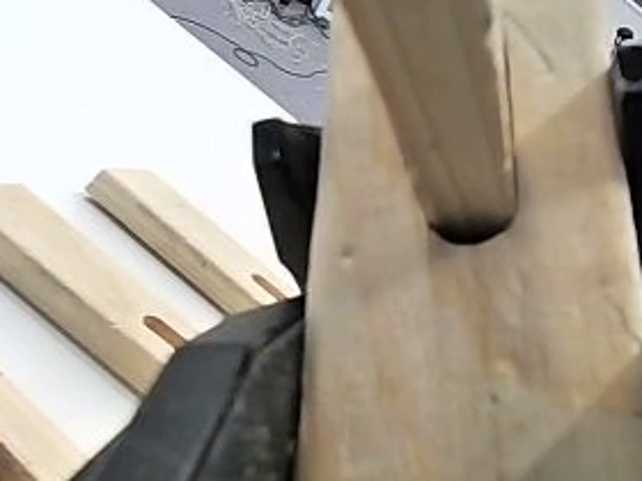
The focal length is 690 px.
Input: At what distance from the camera does the spot at pixel (67, 211) appear?
Options: 58 centimeters | 41 centimeters
Output: 41 centimeters
Input: At what distance from the camera does the spot at pixel (471, 186) appear?
Options: 15 centimeters | 7 centimeters
Output: 7 centimeters
Input: At what distance from the camera does the spot at pixel (335, 399) appear?
Options: 13 centimeters | 8 centimeters
Output: 8 centimeters
Input: At what distance from the camera does the spot at pixel (278, 342) appear?
Options: 8 centimeters | 12 centimeters
Output: 8 centimeters
Input: At what distance from the camera does the spot at pixel (420, 104) appear (centimeters)?
Output: 6 centimeters.
Input: At what distance from the camera does the spot at pixel (640, 434) appear?
Options: 7 centimeters | 1 centimeter | 3 centimeters
Output: 7 centimeters
Input: Work out how far the spot at pixel (455, 262) is from the camera's viewpoint.
Options: 3 centimeters | 13 centimeters | 5 centimeters | 8 centimeters
Output: 8 centimeters
Input: how far is the spot at pixel (335, 399) from the spot at pixel (67, 211) in real life
Options: 170 centimeters | 17 centimeters | 78 centimeters | 36 centimeters
Output: 36 centimeters
